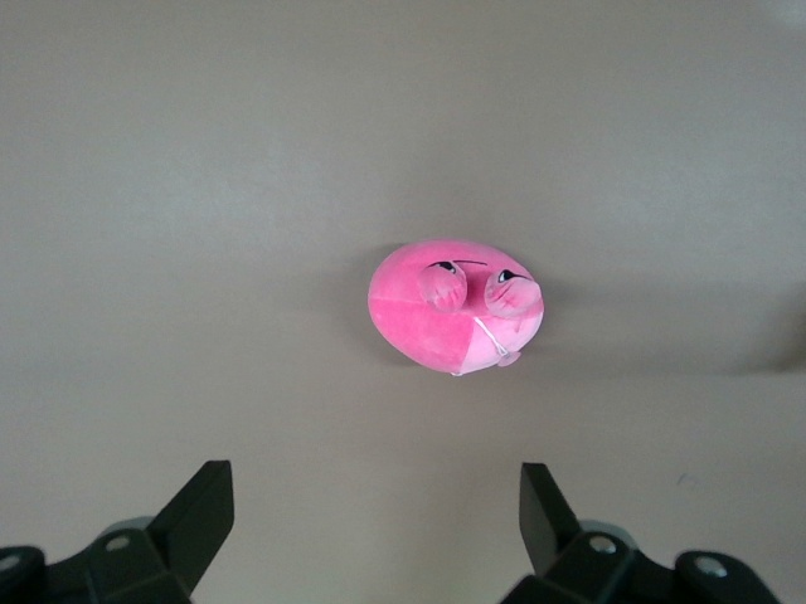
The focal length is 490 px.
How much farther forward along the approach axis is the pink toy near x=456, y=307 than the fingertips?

270 mm

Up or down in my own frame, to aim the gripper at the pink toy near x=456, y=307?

up

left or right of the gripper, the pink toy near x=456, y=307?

right

